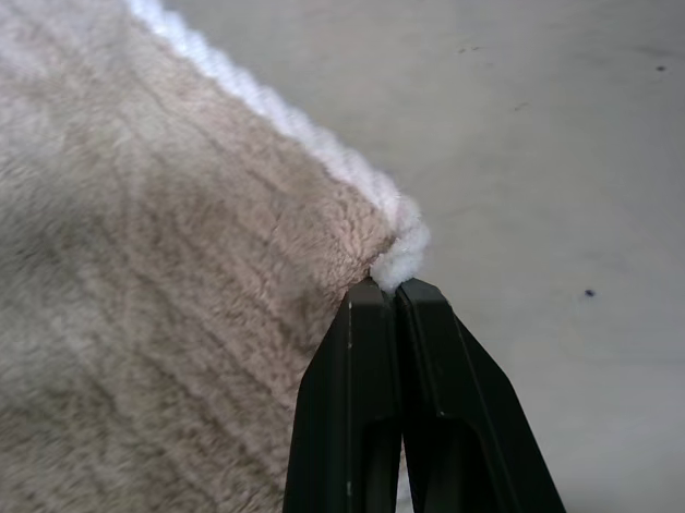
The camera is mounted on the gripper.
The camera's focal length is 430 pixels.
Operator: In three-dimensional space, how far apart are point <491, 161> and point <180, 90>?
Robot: approx. 0.081 m
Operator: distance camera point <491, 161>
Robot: approx. 0.110 m
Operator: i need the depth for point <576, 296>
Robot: approx. 0.105 m
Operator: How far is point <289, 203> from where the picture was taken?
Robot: approx. 0.102 m
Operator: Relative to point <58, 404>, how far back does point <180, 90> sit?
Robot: approx. 0.021 m
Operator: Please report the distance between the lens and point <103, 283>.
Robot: approx. 0.095 m
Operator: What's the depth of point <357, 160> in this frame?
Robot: approx. 0.104 m
